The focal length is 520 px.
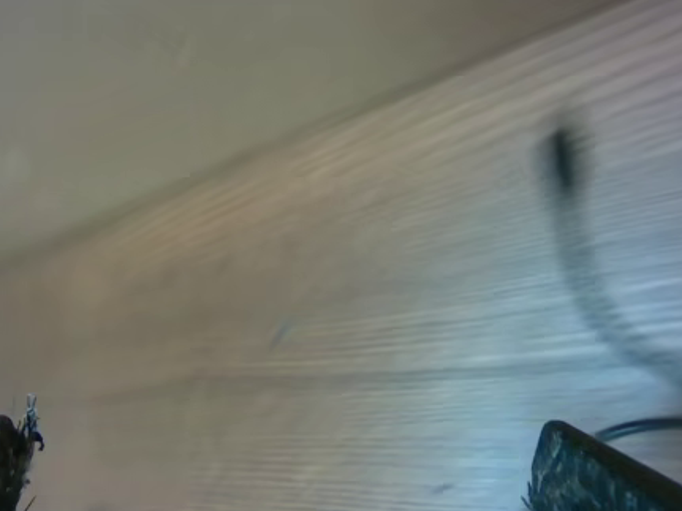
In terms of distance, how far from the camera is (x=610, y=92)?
0.869 ft

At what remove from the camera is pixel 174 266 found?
40.8cm

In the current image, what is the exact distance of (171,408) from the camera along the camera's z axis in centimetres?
38.1

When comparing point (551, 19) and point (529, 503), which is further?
point (551, 19)

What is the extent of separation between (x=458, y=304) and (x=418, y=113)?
119 mm

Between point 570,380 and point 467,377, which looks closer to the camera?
point 570,380

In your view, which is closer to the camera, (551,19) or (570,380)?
(570,380)

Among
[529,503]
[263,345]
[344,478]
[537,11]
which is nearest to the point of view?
[529,503]

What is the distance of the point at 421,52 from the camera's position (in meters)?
0.292

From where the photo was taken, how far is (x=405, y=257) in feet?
1.001

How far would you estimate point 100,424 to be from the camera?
423mm

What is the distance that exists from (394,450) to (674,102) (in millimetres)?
219

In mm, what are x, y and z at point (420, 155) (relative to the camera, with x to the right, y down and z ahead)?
(46, -59, 312)

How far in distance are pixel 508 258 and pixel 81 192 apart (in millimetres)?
337

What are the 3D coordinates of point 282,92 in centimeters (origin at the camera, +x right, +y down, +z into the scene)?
(-3.6, -10.0, 31.3)

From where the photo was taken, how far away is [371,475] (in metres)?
0.291

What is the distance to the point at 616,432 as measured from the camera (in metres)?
0.238

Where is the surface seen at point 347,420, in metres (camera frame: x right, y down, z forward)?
(0.003, 0.097, 0.305)

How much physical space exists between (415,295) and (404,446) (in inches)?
3.28

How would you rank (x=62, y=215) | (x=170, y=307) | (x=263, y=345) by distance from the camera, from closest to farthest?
(x=263, y=345), (x=170, y=307), (x=62, y=215)

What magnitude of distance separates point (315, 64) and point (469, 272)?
144 millimetres

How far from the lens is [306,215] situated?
13.70 inches

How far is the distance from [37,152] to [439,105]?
0.908 feet
